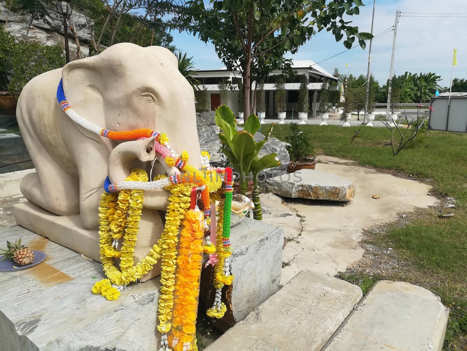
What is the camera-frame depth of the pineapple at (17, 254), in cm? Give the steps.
Edge pixels: (0, 254), (33, 254)
Physical span parallel to the image plane: about 21.6 cm
Span in the image = 33 - 0 = 33 px
Focal length: about 320 px
Depth = focal length * physical span / span in the image = 320 * 21.6 / 33 = 209.5 cm
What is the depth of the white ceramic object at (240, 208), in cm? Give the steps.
Edge pixels: (235, 194), (234, 225)
Physical span parallel to the image plane: about 28.3 cm
Span in the image = sqrt((235 - 234)^2 + (225 - 194)^2) = 31 px
Depth = focal length * physical span / span in the image = 320 * 28.3 / 31 = 292.1 cm
